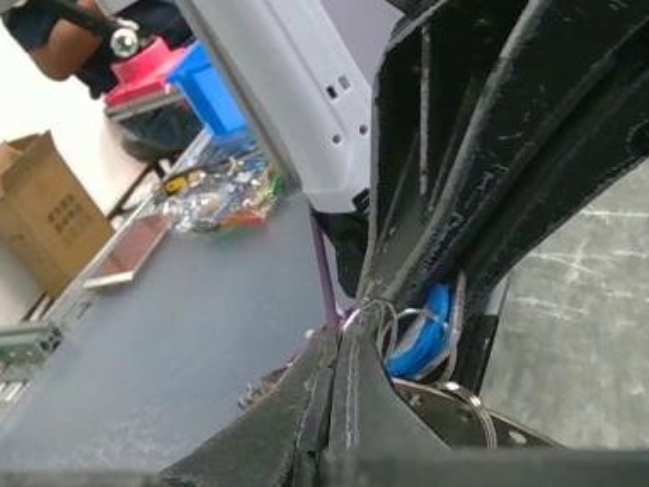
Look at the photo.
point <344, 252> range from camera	47.6 centimetres.
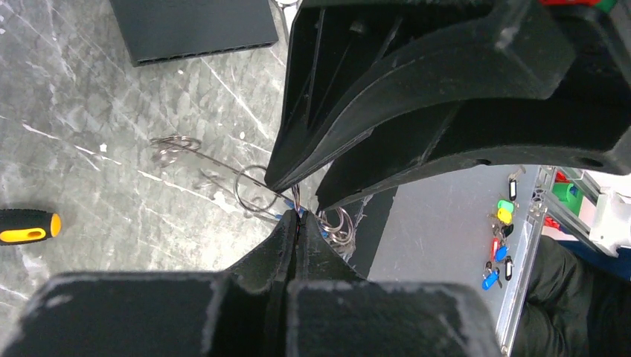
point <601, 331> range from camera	83.2 centimetres.
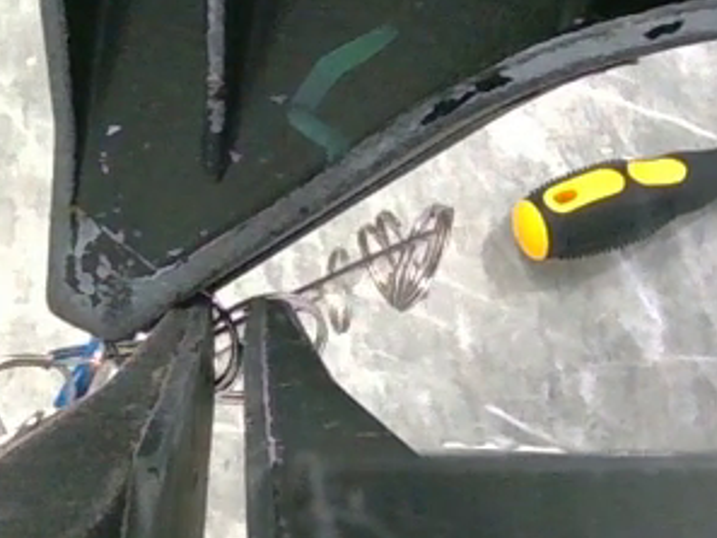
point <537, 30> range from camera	10.6 centimetres.
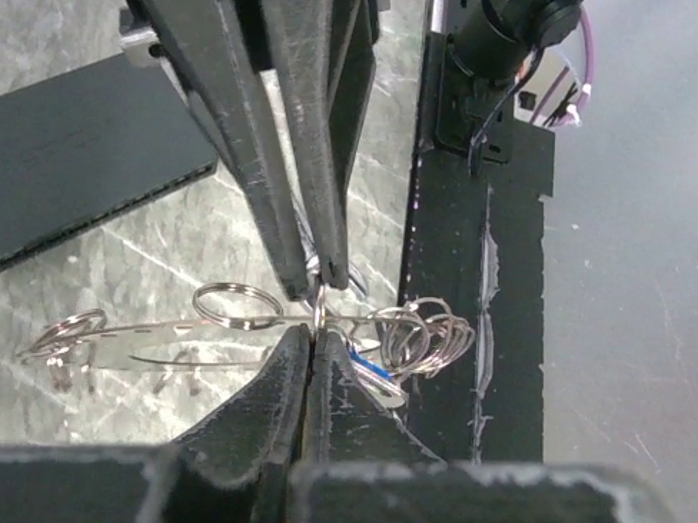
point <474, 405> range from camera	44.3 centimetres.
